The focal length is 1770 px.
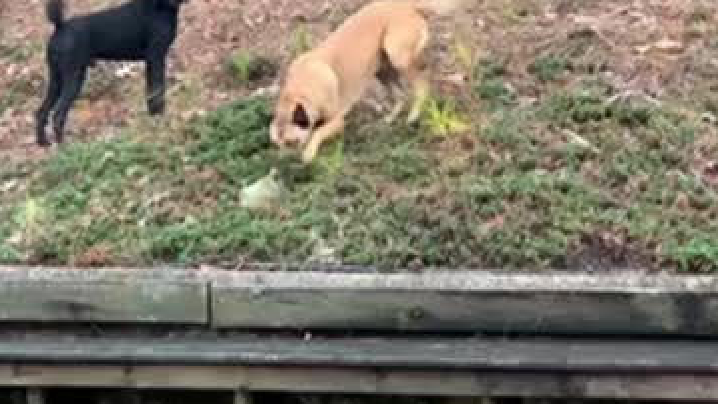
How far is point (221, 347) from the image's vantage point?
675cm

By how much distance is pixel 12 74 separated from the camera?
10.5m

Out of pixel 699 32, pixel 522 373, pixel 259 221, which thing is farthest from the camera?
pixel 699 32

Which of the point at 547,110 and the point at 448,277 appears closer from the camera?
the point at 448,277

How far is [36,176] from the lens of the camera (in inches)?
338

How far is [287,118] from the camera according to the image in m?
7.86

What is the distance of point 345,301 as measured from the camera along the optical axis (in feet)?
22.1

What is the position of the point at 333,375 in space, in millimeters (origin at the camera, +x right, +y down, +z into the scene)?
(-96, 641, 6564)

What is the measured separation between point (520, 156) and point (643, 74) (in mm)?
1080

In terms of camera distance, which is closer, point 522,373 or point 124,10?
point 522,373

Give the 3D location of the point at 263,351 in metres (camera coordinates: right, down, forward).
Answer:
(-0.36, 0.56, 6.66)

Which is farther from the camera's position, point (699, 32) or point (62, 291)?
point (699, 32)

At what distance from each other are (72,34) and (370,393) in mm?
2987

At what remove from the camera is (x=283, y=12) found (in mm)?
10674

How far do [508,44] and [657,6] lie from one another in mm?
893

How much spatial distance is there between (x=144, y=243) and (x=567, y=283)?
6.29 feet

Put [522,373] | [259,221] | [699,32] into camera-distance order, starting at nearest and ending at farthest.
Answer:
[522,373]
[259,221]
[699,32]

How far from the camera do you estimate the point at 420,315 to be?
6.68 m

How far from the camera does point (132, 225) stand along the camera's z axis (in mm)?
7701

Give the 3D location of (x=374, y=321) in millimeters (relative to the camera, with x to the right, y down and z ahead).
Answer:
(60, 453, 6727)

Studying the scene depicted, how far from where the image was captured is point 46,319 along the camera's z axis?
7095 mm

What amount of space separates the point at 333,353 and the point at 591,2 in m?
3.78

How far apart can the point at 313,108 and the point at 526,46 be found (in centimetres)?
168
